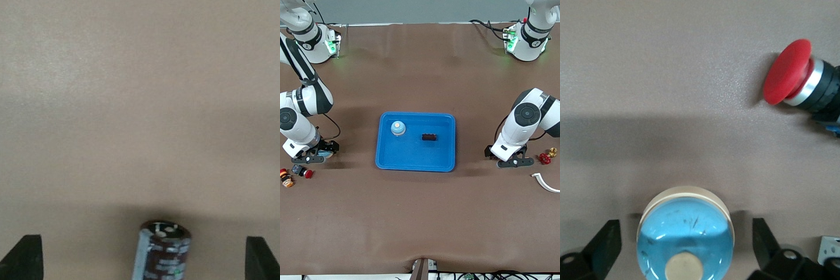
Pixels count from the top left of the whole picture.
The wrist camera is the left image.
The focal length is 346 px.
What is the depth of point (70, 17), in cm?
20.7
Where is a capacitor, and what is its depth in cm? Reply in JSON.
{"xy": [162, 267], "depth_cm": 18.6}
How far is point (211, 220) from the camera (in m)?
0.212
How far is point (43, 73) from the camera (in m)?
0.211
